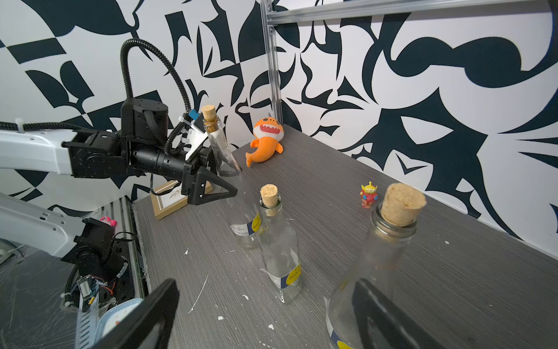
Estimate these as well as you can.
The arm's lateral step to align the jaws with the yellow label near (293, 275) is four centimetres right.
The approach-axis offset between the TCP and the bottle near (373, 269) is five centimetres.
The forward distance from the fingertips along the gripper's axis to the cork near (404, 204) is four centimetres.
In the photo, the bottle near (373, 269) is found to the right of the gripper.
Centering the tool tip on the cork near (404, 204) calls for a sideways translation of eight centimetres right.
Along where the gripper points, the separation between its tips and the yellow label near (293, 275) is seventeen centimetres.
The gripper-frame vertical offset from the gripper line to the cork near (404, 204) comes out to two centimetres up.
